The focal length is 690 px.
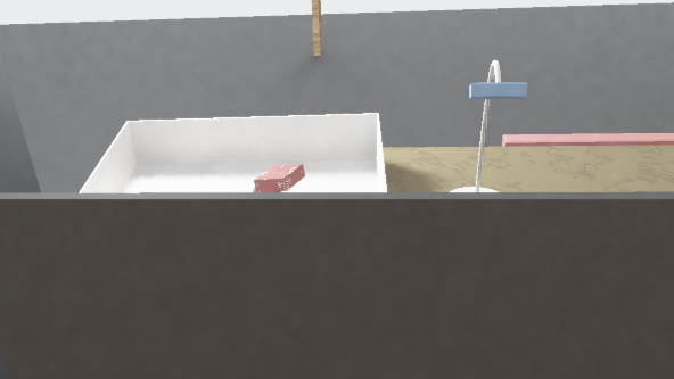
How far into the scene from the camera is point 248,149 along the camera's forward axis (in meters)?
1.657

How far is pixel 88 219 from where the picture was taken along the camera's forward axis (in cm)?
103.0

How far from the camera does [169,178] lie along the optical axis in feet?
5.290

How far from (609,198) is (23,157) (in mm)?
1441

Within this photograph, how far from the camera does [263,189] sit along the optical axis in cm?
138.3

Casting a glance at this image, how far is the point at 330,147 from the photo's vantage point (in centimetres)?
165.3

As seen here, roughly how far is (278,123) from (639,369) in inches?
36.05

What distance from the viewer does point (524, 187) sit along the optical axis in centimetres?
153.3

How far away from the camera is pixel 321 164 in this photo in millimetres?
1651

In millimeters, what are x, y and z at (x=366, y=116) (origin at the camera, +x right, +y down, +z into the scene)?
(66, -169, 1614)

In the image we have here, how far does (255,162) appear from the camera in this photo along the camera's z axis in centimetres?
167.2

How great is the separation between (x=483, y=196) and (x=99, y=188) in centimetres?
82.9

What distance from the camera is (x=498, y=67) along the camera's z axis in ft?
3.918

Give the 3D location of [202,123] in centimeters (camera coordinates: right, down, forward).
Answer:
(-32.2, -15.8, 162.4)

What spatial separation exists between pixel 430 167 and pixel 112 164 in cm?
73.0

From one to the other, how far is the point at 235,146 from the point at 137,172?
24.7cm

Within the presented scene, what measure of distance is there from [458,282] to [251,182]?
0.671 metres

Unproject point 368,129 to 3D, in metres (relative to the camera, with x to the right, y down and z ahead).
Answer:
(0.073, -0.142, 1.629)
